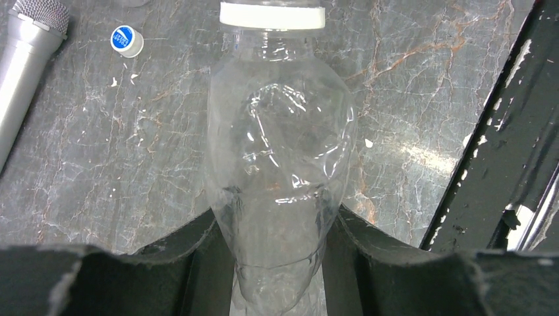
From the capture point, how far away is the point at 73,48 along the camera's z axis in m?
0.33

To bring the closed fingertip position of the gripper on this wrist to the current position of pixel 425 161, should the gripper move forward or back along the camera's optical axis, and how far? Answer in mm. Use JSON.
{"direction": "forward", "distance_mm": 96}

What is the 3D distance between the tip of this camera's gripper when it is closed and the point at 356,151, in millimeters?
129

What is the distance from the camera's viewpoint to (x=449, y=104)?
0.809ft

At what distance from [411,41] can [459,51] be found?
0.137 feet

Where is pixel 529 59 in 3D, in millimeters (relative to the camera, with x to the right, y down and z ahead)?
(207, -84, 238)

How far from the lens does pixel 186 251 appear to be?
7.1 cm

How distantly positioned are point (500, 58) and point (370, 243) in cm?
25.4

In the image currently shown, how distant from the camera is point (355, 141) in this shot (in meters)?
0.26

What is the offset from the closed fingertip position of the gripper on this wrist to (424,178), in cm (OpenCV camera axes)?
(12.3, -0.1, 9.5)

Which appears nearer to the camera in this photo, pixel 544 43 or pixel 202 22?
pixel 544 43

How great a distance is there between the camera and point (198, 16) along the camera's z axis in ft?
0.99

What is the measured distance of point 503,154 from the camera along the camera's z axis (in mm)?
234

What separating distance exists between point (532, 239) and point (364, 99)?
173 millimetres

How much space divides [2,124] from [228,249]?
1.153ft

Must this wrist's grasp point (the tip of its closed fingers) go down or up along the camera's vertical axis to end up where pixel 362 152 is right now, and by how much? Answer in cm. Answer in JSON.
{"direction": "up", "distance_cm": 2.4}

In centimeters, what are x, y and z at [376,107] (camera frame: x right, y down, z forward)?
(8.4, -4.6, 25.8)

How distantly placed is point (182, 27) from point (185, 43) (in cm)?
1.8

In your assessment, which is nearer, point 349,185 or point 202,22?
point 349,185

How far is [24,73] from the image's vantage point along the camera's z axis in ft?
1.00

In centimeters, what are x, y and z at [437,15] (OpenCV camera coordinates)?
(13.9, -13.0, 25.6)

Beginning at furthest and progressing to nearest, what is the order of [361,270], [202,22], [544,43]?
[202,22] → [544,43] → [361,270]

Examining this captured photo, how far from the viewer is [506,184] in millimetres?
231

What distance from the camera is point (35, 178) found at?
12.57 inches

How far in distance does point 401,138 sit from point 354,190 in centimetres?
6.2

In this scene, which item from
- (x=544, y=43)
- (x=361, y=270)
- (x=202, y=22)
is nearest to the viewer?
(x=361, y=270)

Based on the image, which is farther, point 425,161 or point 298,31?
point 425,161
